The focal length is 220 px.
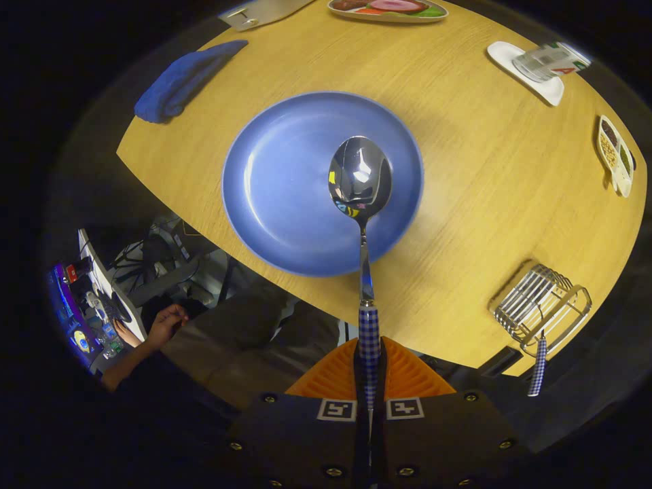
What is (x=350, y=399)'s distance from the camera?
0.071m

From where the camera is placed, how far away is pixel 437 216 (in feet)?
0.688

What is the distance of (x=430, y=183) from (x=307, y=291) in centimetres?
19.7

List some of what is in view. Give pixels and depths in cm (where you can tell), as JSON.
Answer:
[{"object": "light wooden tabletop", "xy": [475, 170], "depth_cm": 18.6}, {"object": "wire cutlery holder", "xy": [539, 305]}, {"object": "spoon", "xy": [361, 180], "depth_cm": 15.2}, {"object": "blue plate", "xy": [271, 197], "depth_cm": 22.8}, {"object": "checked handle", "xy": [536, 367]}, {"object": "folded blue cloth", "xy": [187, 78]}]

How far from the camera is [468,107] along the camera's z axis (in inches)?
6.50

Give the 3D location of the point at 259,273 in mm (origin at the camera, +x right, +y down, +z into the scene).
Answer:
(-83, 39, 266)

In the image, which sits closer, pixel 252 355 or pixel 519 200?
pixel 519 200

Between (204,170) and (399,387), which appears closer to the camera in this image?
(399,387)

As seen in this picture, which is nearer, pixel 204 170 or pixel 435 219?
pixel 435 219

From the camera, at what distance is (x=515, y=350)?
0.752ft

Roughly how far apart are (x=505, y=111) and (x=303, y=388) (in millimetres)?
348

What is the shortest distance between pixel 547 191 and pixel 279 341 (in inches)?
20.63

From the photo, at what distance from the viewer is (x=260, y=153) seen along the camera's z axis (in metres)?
0.214

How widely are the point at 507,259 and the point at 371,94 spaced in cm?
27.5

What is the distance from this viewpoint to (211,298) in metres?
1.280

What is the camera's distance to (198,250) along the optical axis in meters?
0.803

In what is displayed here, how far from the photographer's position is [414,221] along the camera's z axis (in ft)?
0.708

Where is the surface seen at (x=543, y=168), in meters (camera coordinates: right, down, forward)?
(0.259, -0.117, 0.159)
